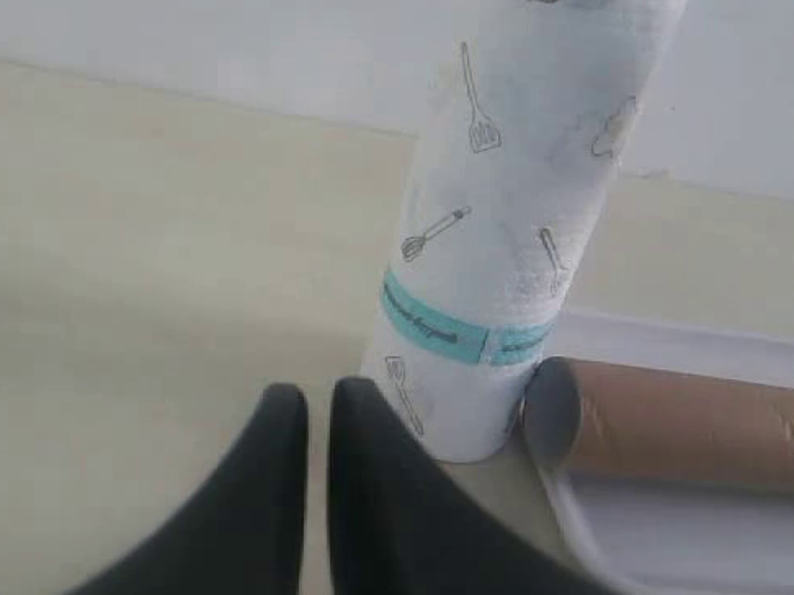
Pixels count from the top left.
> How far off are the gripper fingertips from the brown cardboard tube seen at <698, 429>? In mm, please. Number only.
288
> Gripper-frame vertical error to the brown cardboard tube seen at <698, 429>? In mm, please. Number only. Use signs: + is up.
-120
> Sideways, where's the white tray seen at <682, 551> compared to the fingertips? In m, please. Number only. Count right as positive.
0.157
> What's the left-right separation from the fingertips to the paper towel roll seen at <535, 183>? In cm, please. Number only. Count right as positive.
7.8
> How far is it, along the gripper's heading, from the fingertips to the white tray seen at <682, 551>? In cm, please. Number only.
18.7
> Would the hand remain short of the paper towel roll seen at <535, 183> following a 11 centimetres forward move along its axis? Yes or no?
Yes
